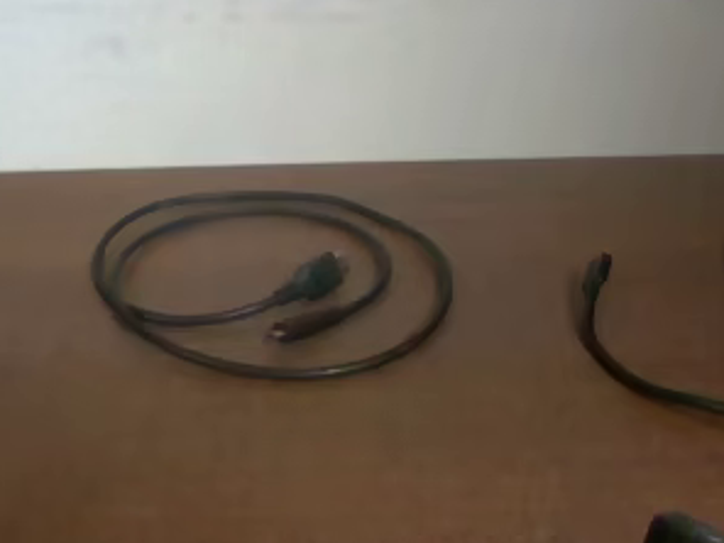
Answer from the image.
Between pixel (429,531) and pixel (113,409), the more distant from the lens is pixel (113,409).
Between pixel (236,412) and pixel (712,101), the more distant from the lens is pixel (712,101).
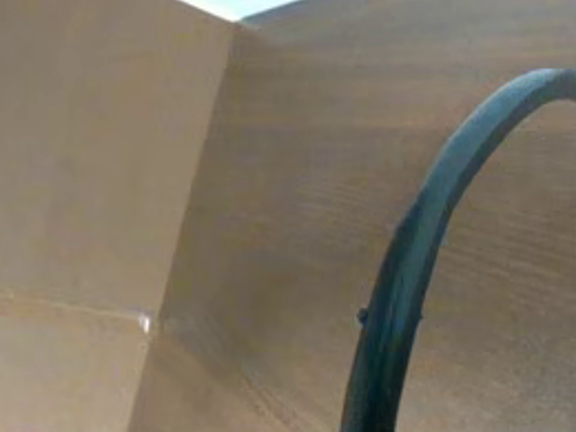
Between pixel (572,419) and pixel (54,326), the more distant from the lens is pixel (54,326).
